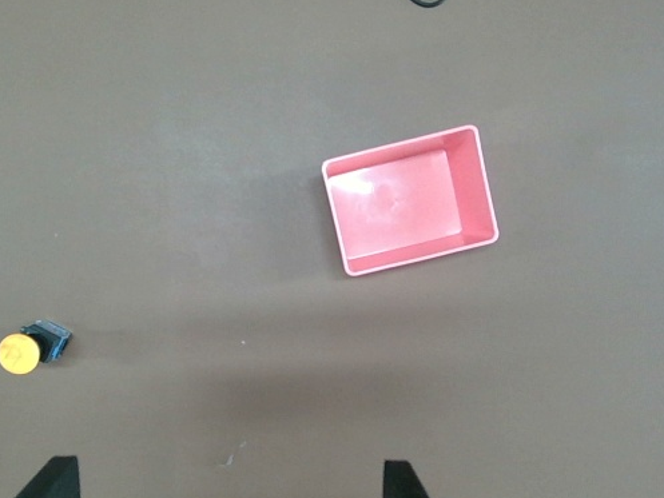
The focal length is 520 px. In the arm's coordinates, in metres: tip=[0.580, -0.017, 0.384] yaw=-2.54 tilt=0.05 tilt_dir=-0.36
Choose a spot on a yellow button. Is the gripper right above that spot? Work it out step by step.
Yellow button: at (19, 353)
Spot straight below the gripper: (268, 314)
Error right in the picture ≈ -0.231 m
Error up in the picture ≈ -0.023 m
Picture right, in the arm's axes = (cos(yaw), sin(yaw)) = (cos(-2.54), sin(-2.54)) = (-0.824, -0.566)
Picture up, in the arm's axes = (-sin(yaw), cos(yaw)) = (0.566, -0.824)
Move = error right · picture right + error up · picture up = -0.231 · (-0.824, -0.566) + (-0.023) · (0.566, -0.824) = (0.177, 0.150) m
New position = tip + move = (0.580, -0.017) + (0.177, 0.150) = (0.757, 0.133) m
Length of the move = √(0.177² + 0.150²) = 0.232 m
Lined up (within 0.02 m)? 0.232 ≥ 0.02, so no
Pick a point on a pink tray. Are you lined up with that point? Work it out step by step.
Pink tray: at (410, 202)
Spot straight below the gripper: (268, 314)
Error right in the picture ≈ 0.150 m
Error up in the picture ≈ 0.116 m
Picture right, in the arm's axes = (cos(yaw), sin(yaw)) = (cos(-2.54), sin(-2.54)) = (-0.824, -0.566)
Picture up, in the arm's axes = (-sin(yaw), cos(yaw)) = (0.566, -0.824)
Move = error right · picture right + error up · picture up = 0.150 · (-0.824, -0.566) + 0.116 · (0.566, -0.824) = (-0.058, -0.180) m
New position = tip + move = (0.580, -0.017) + (-0.058, -0.180) = (0.522, -0.197) m
Length of the move = √((-0.058)² + (-0.180)²) = 0.189 m
Lined up (within 0.02 m)? 0.189 ≥ 0.02, so no
